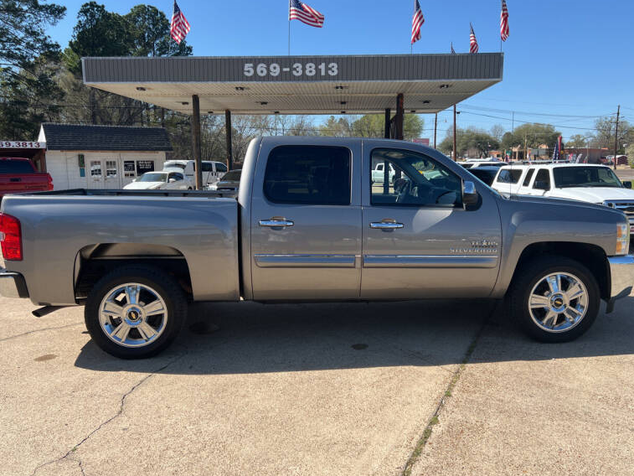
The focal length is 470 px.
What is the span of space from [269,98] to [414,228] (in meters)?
17.2

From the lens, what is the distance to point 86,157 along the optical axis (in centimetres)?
2890

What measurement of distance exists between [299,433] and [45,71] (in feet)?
140

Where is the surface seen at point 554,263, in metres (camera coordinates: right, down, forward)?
(2.23, 0.24, 4.42)

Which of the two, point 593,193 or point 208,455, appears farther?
point 593,193

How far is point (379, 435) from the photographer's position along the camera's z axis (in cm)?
304

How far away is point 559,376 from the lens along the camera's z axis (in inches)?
151

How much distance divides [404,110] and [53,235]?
2318cm

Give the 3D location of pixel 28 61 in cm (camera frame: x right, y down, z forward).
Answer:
(-2187, -1335, 3595)

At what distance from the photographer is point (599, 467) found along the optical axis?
2.71 metres

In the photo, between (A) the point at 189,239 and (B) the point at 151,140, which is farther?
(B) the point at 151,140

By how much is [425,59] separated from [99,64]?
35.6 ft

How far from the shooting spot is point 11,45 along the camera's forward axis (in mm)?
35542

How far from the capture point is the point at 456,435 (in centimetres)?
303

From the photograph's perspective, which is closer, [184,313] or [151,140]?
[184,313]

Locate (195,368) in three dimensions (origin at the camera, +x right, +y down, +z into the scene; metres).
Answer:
(-1.04, 1.11, 4.08)

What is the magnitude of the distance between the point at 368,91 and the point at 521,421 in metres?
16.9

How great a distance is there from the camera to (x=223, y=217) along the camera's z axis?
411cm

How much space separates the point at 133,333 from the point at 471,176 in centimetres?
340

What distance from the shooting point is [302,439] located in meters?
3.01

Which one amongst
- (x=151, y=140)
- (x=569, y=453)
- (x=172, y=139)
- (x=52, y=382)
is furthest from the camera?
(x=172, y=139)

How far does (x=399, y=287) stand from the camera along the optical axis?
436 cm

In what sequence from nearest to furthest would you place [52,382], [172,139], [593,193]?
[52,382]
[593,193]
[172,139]
